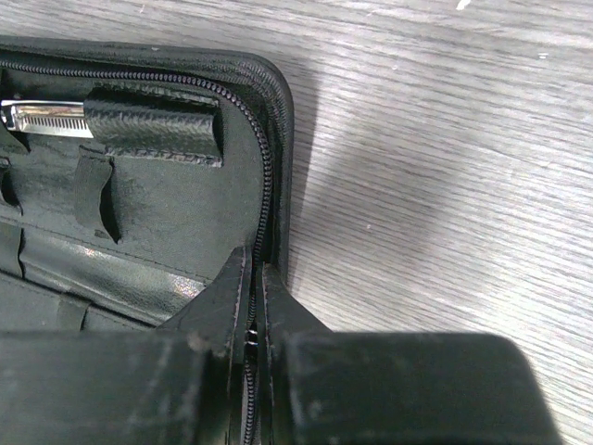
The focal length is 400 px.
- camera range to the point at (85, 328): 19.8 cm
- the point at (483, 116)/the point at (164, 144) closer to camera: the point at (483, 116)
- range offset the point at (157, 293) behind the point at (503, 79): 6.0 cm
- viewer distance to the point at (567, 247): 12.7 cm
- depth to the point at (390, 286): 14.9 cm
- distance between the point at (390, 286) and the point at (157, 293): 10.3 cm
